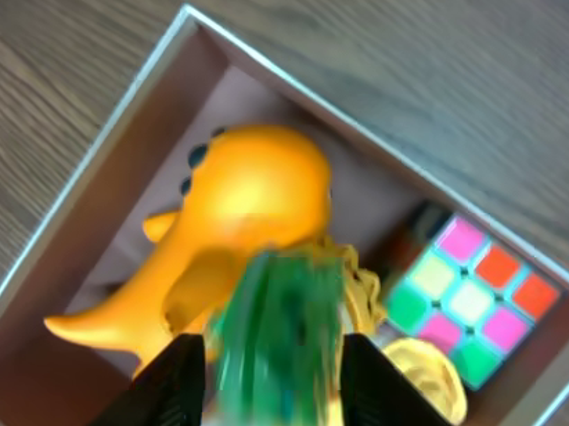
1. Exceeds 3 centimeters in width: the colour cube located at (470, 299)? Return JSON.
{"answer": true}
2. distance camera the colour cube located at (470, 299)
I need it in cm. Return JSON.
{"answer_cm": 18.9}
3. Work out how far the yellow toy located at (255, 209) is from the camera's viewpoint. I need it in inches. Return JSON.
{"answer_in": 7.6}
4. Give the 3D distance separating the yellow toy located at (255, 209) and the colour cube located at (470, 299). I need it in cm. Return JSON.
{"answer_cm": 9.9}
